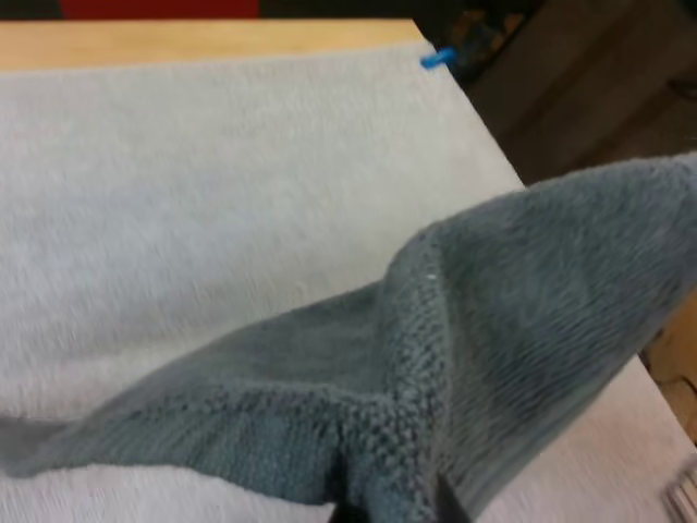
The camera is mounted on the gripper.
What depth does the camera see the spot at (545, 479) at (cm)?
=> 47.7
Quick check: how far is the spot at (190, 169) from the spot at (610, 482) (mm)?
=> 383
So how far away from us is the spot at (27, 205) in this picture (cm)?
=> 40.7
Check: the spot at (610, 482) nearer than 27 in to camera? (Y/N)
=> Y
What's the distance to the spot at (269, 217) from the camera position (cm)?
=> 47.4
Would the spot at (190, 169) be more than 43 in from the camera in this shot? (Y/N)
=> N
